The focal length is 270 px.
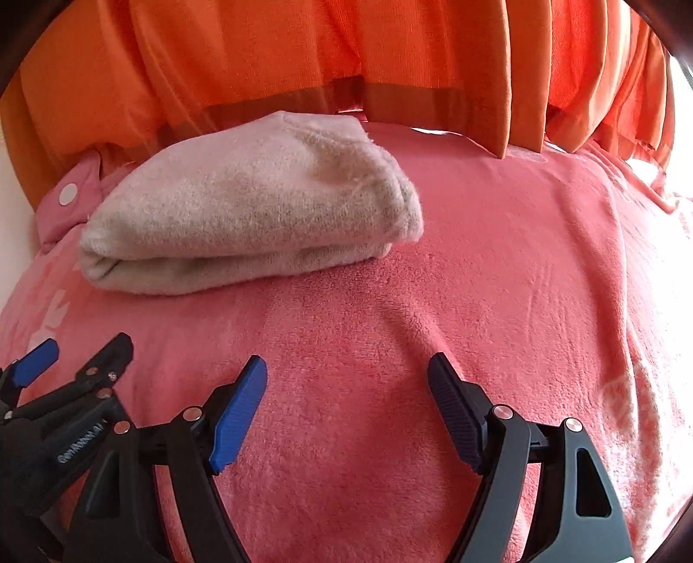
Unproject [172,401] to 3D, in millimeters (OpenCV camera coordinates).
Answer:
(-107, 67, 127)

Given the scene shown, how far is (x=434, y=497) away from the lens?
0.09 meters

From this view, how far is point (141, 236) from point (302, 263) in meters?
0.11

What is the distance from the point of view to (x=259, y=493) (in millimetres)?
94

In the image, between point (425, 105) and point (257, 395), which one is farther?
point (425, 105)

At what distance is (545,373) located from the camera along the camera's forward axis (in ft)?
0.38

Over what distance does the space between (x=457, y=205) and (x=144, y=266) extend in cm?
25.2

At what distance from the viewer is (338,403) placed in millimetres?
123

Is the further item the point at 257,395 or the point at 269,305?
the point at 269,305

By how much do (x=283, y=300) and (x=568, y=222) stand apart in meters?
0.27

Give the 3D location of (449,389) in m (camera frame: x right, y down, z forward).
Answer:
(0.039, 0.038, 0.093)

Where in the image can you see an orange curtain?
(347, 52)

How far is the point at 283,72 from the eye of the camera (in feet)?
0.93

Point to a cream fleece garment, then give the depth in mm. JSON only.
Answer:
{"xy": [251, 208], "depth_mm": 132}

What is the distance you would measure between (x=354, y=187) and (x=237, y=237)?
6.9 cm

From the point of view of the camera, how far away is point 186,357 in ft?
0.47

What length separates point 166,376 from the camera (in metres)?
0.14

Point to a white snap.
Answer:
(65, 195)

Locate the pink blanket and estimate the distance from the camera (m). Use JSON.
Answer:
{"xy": [498, 260], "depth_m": 0.168}

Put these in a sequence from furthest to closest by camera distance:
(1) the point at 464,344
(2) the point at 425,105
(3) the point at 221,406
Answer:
1. (2) the point at 425,105
2. (1) the point at 464,344
3. (3) the point at 221,406

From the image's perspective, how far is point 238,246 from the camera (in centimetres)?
13.9
